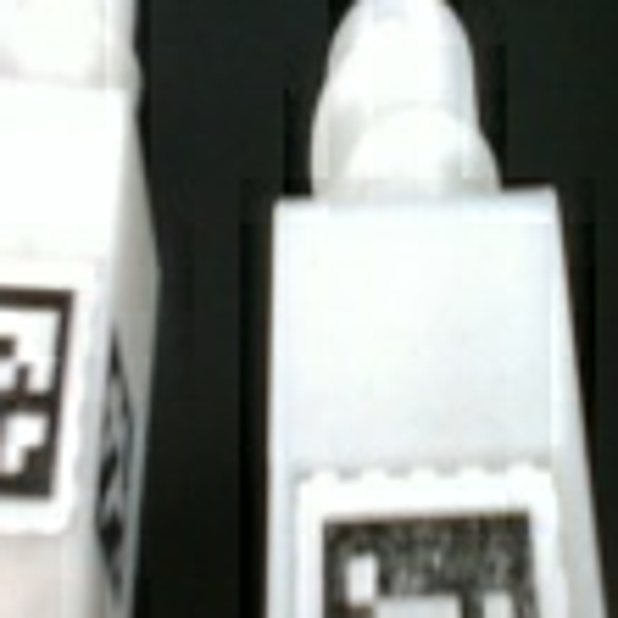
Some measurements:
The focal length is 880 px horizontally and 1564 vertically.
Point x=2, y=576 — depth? 11.9 centimetres or so.
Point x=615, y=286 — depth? 17.0 centimetres or so.
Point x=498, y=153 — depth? 17.9 centimetres or so.
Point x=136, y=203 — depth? 14.7 centimetres or so.
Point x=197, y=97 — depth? 18.2 centimetres or so.
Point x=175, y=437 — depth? 15.8 centimetres or so.
